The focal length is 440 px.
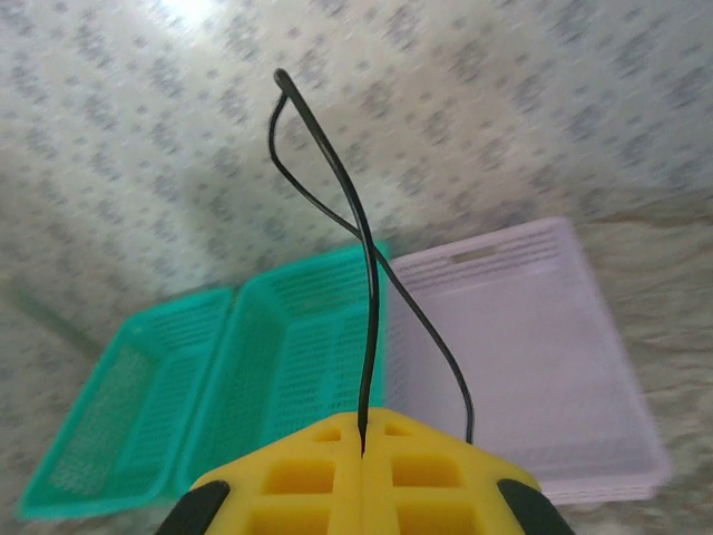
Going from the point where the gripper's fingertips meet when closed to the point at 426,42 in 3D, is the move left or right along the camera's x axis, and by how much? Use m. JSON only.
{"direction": "right", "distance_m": 0.077}

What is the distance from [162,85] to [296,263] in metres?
0.313

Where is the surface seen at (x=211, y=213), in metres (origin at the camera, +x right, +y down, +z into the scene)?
(-0.231, -0.086, 0.684)

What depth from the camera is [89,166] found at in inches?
25.02

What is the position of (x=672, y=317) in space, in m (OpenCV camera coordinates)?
(0.365, 0.057, 0.500)

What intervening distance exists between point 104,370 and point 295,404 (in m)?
0.361

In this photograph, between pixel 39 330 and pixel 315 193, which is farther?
pixel 39 330

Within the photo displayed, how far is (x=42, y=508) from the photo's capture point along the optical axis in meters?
0.566

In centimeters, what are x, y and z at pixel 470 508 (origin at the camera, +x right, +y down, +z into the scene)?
(1.5, 3.2, 5.8)

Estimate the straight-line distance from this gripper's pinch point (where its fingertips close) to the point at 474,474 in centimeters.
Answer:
3.3

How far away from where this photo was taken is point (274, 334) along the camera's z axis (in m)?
0.732

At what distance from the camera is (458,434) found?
0.509 metres

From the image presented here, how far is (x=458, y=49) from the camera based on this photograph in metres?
0.498

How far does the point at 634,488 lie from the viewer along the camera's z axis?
1.131ft

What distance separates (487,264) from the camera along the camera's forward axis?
627mm

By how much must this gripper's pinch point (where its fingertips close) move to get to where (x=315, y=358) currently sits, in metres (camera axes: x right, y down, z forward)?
(-0.068, 0.107, 0.595)

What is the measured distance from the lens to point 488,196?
2.078ft

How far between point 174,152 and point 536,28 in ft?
1.599

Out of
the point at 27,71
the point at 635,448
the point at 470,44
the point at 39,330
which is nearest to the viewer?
the point at 635,448

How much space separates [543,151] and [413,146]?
17.3cm

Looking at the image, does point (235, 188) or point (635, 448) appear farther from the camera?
point (235, 188)

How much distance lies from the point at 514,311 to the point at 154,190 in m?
0.557

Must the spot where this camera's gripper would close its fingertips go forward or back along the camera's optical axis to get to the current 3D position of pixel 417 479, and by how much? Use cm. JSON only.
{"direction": "back", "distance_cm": 2.1}

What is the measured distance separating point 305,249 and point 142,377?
1.300ft

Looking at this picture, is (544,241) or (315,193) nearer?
(544,241)

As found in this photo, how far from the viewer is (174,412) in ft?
2.424

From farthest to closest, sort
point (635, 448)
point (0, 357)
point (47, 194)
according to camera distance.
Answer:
point (0, 357), point (47, 194), point (635, 448)
